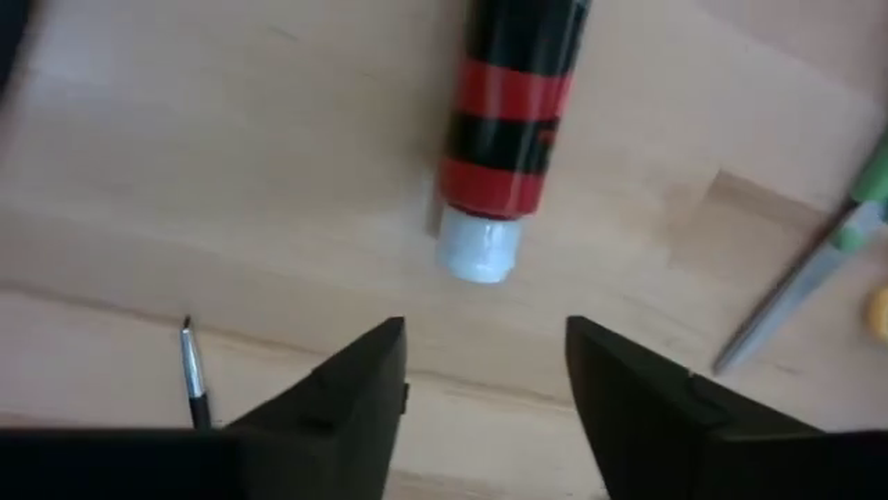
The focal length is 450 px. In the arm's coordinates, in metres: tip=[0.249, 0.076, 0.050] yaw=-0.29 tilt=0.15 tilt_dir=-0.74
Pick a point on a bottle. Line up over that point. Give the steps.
Bottle: pixel (522, 36)
Going straight down, the gripper lands at: (462, 262)
Offset right in the picture ≈ 0.015 m
Offset up in the picture ≈ 0.067 m
Picture right, in the arm's axes = (cos(yaw), sin(yaw)) = (cos(-0.29), sin(-0.29)) = (0.958, -0.286)
Picture up, in the arm's axes = (-sin(yaw), cos(yaw)) = (0.286, 0.958)
Move = offset right · picture right + offset up · picture up = 0.015 · (0.958, -0.286) + 0.067 · (0.286, 0.958) = (0.034, 0.060) m
Goal = tip + move = (0.249, 0.076) + (0.034, 0.060) = (0.283, 0.136) m
Distance to move = √(0.034² + 0.060²) = 0.069 m
Lined up to begin with (within 0.02 m)? 0.069 ≥ 0.02, so no
